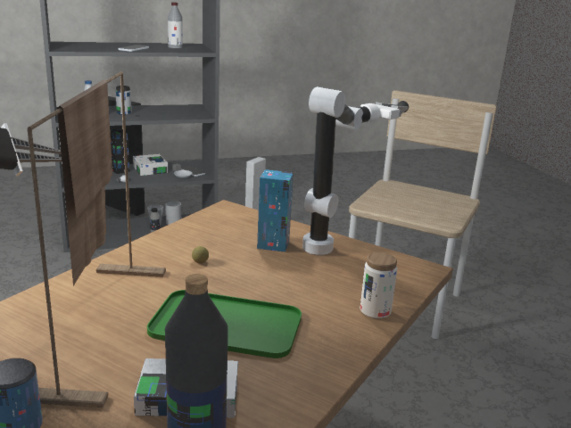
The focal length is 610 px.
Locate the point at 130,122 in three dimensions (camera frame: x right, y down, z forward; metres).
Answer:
(-0.693, -0.409, 2.752)

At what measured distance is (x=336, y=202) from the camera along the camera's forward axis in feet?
5.257

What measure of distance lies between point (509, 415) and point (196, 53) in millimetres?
1920

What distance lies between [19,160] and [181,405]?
592 millimetres

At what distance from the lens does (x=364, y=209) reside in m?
2.355

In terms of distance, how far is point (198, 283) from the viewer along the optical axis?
821mm

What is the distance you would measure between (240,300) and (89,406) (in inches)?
16.78

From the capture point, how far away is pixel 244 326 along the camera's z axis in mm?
1284

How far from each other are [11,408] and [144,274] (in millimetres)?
559

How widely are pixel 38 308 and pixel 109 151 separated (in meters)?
0.381

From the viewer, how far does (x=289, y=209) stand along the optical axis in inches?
63.45

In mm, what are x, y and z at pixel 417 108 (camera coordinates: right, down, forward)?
(544, -434, 2516)

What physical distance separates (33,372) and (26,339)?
0.937 ft

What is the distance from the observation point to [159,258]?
155.7 centimetres

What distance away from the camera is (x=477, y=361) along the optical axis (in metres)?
2.257

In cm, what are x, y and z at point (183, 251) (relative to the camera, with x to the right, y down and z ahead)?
(-26.5, 9.8, 159.6)

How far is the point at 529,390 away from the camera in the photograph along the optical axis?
2114mm

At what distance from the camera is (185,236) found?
1681 mm
